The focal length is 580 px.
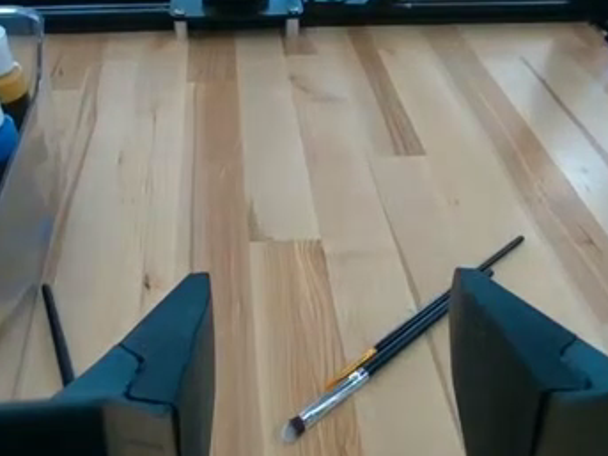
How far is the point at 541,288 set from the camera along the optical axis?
32.8 centimetres

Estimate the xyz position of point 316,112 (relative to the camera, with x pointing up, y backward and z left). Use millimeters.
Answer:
(90, -448, -9)

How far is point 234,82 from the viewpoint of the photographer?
0.474 meters

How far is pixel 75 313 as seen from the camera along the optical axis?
0.297 metres

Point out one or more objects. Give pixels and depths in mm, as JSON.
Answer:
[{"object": "dark-handled brush", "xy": [406, 338], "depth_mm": 296}]

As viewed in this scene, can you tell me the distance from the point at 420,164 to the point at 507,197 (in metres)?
0.062

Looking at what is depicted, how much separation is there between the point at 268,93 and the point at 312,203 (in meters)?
0.137

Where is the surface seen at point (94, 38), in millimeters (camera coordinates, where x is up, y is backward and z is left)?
(180, -524, 198)

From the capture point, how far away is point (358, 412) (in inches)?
10.55

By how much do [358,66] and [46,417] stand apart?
0.495 meters

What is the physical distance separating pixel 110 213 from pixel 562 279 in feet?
0.889

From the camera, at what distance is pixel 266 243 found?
0.342 m

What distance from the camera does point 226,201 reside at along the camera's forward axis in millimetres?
368

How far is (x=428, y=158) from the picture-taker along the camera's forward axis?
1.345 feet

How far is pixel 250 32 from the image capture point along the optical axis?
541mm

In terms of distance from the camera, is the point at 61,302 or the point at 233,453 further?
the point at 61,302

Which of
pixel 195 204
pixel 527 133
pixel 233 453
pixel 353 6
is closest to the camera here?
pixel 233 453

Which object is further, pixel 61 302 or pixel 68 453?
pixel 61 302
